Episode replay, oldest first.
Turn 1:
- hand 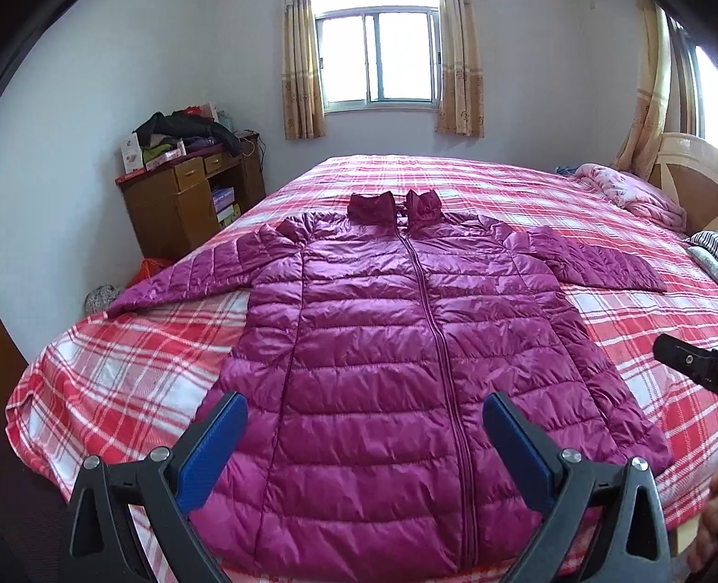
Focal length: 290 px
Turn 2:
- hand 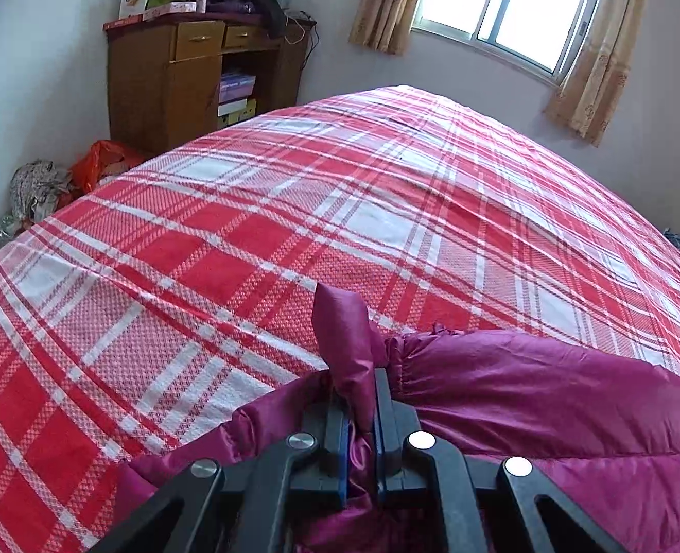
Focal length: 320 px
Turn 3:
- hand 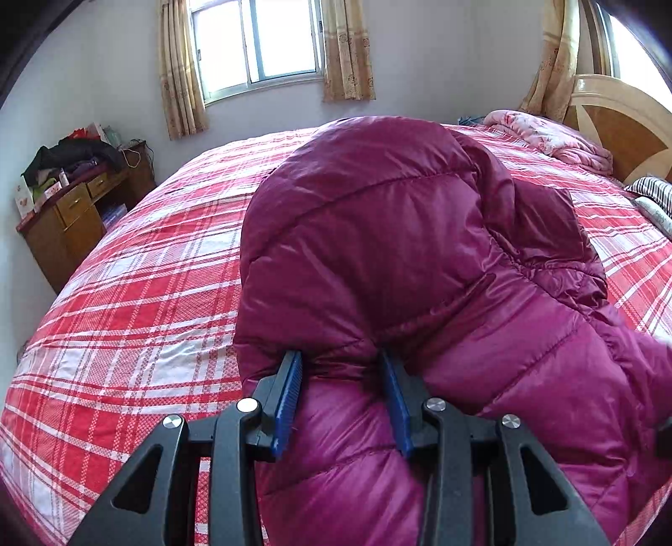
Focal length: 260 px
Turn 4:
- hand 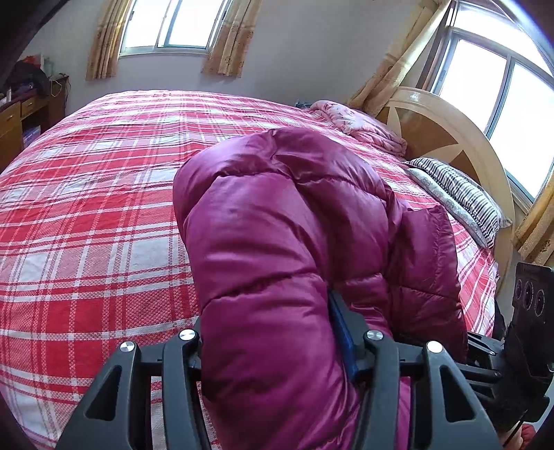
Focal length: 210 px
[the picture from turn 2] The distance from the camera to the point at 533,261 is 25.5 cm.
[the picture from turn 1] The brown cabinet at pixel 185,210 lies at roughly 143.2 cm from the camera.
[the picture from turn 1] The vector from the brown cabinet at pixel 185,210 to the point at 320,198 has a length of 120.3 cm.
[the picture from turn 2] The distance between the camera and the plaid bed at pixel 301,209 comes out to 21.9 cm.
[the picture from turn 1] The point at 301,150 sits 219.2 cm from the camera.
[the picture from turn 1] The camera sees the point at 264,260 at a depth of 41.0 cm.
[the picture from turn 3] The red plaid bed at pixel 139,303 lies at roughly 21.5 cm from the camera.
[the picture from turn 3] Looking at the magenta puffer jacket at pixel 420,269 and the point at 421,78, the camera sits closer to the magenta puffer jacket at pixel 420,269.
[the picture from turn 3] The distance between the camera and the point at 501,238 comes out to 12.2 cm.
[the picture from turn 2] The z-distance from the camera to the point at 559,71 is 120.4 cm.
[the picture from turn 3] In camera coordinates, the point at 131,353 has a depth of 16.9 cm.
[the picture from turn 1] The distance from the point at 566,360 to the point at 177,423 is 38.1 cm.
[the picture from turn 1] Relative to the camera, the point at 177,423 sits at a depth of 20.1 cm.
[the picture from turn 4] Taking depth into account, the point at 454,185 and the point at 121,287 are 110.4 cm apart.
